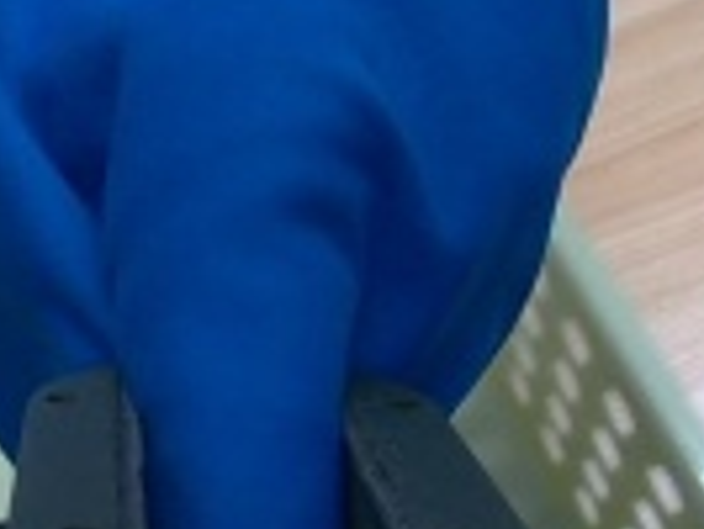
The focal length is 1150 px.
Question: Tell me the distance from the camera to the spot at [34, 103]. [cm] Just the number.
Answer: 11.8

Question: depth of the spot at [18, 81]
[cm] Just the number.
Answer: 11.8

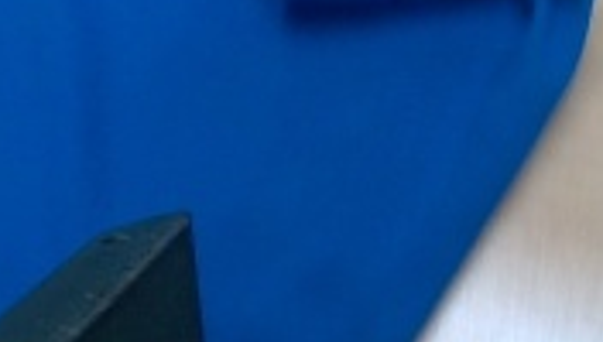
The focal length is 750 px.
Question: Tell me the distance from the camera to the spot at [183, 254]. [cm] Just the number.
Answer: 8.8

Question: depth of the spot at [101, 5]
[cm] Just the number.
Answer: 14.3

